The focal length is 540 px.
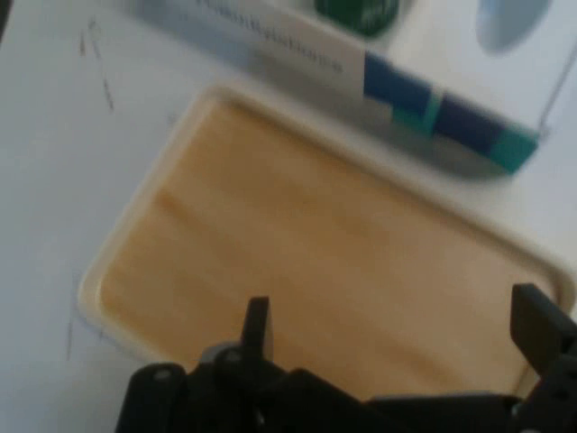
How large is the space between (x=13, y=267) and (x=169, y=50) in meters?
0.207

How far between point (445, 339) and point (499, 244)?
7.6 cm

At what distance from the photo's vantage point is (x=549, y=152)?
0.394 m

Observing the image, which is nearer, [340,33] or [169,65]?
[340,33]

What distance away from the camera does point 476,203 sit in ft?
1.283

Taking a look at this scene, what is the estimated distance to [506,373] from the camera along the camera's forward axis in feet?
1.196

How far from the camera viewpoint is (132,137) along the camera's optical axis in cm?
43.0

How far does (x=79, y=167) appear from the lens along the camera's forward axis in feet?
1.410

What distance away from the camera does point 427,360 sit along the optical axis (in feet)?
1.216

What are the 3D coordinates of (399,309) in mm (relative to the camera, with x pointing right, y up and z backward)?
(77, -65, -379)

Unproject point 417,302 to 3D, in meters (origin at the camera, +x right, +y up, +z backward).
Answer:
(0.089, -0.060, -0.379)

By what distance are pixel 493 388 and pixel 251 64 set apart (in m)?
0.294

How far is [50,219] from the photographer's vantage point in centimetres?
42.3

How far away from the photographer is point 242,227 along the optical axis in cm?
40.3

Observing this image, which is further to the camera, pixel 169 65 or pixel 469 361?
pixel 169 65

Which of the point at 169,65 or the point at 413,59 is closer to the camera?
the point at 413,59

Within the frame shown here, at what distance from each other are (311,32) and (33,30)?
0.826 ft

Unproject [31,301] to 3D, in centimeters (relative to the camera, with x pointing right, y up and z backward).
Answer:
(-19.3, -6.4, -41.1)

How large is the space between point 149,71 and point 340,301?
23.7 centimetres

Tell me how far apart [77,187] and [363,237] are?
0.736 ft

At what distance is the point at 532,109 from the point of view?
35.2cm
